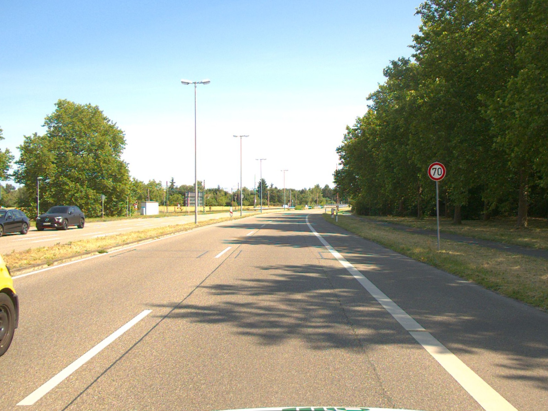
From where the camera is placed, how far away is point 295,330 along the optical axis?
22.9ft

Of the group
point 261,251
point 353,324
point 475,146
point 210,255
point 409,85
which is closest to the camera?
point 353,324

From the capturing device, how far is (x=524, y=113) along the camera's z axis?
68.8 feet

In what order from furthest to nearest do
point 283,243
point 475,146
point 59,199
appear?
point 59,199 > point 475,146 > point 283,243

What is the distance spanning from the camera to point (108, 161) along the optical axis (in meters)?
78.2

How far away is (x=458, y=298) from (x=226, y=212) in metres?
53.5

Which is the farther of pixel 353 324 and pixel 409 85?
pixel 409 85

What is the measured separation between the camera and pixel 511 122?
71.1 ft

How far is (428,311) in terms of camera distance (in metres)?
8.16

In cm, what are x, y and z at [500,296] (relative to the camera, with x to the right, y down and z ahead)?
(399, 153, 959)

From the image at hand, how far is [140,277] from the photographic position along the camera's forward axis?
12.0 meters

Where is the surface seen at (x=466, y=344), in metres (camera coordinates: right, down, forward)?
(2.19, 1.50, 6.20)

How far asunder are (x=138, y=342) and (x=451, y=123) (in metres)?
29.4

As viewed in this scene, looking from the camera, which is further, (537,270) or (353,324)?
(537,270)

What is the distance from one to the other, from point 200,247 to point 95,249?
376cm

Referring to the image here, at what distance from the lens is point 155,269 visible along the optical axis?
44.1 ft

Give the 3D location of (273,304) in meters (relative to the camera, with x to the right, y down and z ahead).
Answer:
(0.00, 1.49, 8.77)

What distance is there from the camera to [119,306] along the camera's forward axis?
859 cm

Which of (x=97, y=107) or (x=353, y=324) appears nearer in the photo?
(x=353, y=324)

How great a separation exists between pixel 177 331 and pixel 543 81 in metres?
21.2

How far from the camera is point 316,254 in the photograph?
1774cm

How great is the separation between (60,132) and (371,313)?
78934 millimetres

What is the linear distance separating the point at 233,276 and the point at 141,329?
5.29 metres
